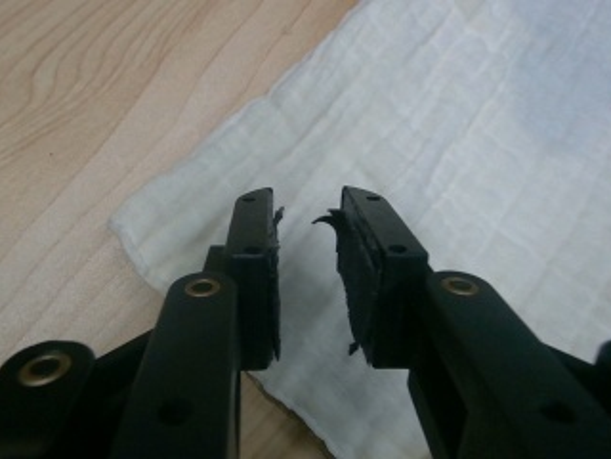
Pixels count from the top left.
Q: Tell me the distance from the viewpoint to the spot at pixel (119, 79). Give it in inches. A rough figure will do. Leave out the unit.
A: 6
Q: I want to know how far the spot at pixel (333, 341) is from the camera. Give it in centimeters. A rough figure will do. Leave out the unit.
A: 12
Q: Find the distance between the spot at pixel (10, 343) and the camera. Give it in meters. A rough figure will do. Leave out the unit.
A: 0.11
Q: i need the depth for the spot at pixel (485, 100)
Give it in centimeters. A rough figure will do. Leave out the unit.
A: 16
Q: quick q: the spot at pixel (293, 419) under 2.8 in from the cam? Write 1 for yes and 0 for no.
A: 0
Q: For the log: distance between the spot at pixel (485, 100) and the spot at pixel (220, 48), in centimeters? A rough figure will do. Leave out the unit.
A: 10
